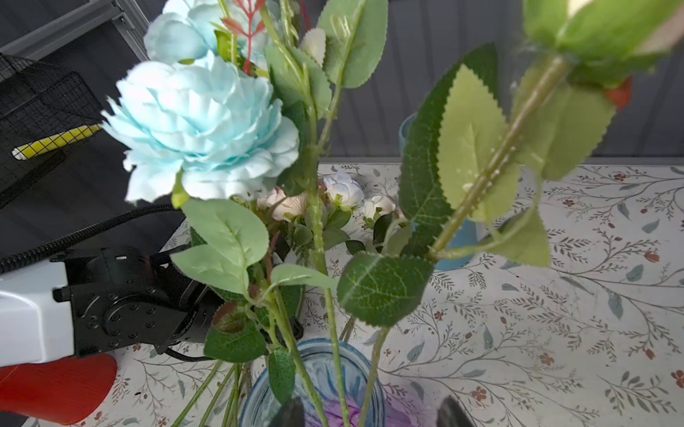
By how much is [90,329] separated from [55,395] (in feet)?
1.185

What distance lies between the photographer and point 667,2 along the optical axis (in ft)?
0.212

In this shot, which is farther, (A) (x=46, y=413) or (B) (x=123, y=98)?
(A) (x=46, y=413)

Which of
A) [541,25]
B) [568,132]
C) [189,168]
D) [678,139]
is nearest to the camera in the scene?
[541,25]

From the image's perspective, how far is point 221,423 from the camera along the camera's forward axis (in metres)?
0.449

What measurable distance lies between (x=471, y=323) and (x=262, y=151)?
15.05 inches

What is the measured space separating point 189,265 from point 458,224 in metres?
0.138

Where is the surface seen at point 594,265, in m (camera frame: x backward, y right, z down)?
(-0.409, 0.348, 0.067)

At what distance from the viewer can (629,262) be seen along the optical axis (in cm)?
39.6

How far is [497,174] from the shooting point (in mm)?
110

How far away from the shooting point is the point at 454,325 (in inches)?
16.71

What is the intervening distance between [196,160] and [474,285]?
42.4cm

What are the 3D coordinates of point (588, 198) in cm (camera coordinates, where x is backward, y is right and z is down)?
(-47.9, 39.1, -2.2)

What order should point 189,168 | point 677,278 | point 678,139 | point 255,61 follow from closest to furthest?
1. point 189,168
2. point 255,61
3. point 677,278
4. point 678,139

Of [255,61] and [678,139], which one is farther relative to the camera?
[678,139]

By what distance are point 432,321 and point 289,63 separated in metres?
0.379

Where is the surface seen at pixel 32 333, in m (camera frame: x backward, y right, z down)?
(-0.242, -0.216, 0.081)

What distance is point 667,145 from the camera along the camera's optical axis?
0.487 meters

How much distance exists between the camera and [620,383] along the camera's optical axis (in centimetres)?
31.9

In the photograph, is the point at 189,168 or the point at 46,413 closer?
the point at 189,168

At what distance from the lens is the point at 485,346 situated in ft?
1.289

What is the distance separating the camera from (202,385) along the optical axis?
0.494 meters

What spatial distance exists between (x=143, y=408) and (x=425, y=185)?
585 mm
